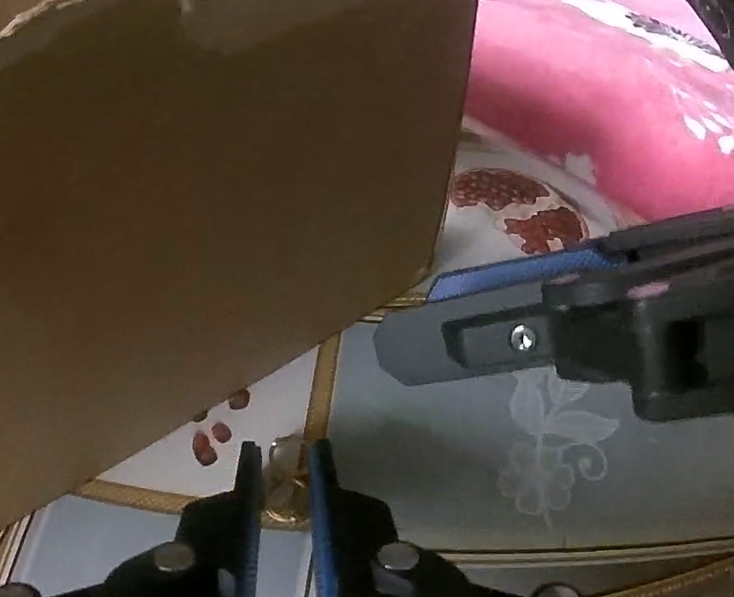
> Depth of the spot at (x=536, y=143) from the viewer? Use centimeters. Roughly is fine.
31 cm
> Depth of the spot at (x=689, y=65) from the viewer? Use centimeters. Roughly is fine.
33 cm
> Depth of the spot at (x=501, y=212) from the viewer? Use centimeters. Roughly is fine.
21 cm
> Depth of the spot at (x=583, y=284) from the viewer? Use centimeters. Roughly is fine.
9 cm
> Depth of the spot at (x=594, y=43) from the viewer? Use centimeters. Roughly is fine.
31 cm
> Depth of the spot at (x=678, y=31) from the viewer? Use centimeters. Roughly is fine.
45 cm
